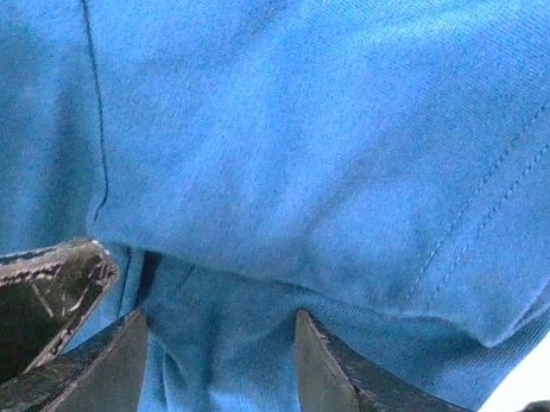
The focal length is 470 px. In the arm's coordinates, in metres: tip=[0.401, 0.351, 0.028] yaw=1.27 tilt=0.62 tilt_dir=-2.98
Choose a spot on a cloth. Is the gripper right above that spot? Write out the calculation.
Cloth: at (374, 156)
Going straight down, the gripper lands at: (218, 321)
Gap right in the image ≈ 0.043 m
Gap up in the image ≈ 0.054 m
Image right, in the arm's axes = (cos(yaw), sin(yaw)) = (cos(1.27), sin(1.27)) = (0.296, 0.955)
Image up, in the arm's axes = (-sin(yaw), cos(yaw)) = (-0.955, 0.296)
Move = gap right × image right + gap up × image up = 0.043 × (0.296, 0.955) + 0.054 × (-0.955, 0.296) = (-0.039, 0.057) m
Target = tip + move = (0.401, 0.351) + (-0.039, 0.057) = (0.362, 0.408) m
Distance to move = √((-0.039)² + 0.057²) = 0.069 m
Lined up (within 0.02 m)? 0.069 ≥ 0.02, so no
